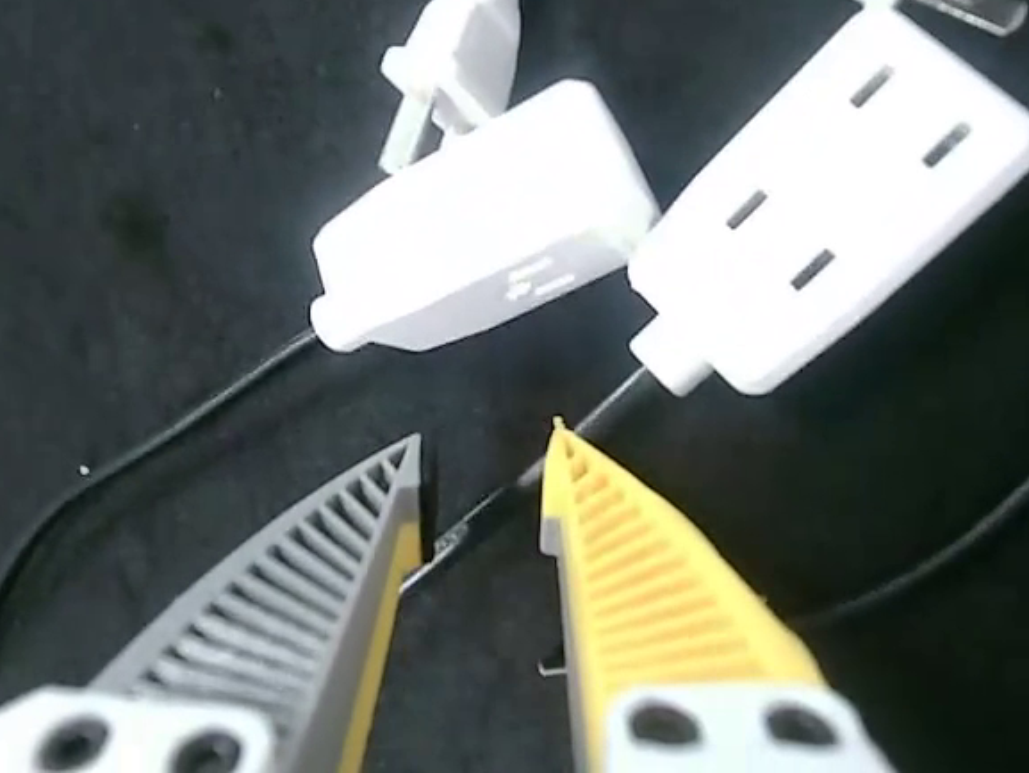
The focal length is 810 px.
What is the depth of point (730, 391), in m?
0.129
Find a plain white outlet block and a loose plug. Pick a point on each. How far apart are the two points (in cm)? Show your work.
Plain white outlet block: pixel (482, 245), depth ≈ 11.7 cm
Loose plug: pixel (455, 49), depth ≈ 12.9 cm
Difference in the image plane ≈ 3.3 cm
Depth difference = 12.9 - 11.7 = 1.2 cm
Total distance = √(difference in the image plane² + depth difference²) = √(3.3² + 1.2²) = 3.5 cm
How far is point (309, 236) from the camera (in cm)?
15.5
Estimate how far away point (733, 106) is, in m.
0.132
